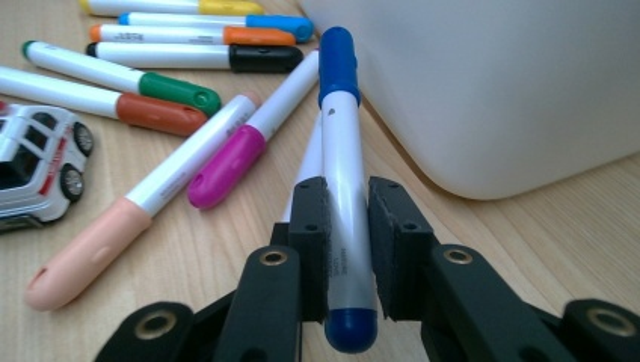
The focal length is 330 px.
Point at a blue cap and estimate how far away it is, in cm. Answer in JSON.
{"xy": [338, 62], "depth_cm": 15.5}
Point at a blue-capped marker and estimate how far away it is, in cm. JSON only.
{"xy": [352, 319], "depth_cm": 8.0}
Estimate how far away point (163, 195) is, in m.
0.145
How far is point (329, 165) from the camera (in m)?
0.113
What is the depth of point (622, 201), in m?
0.170
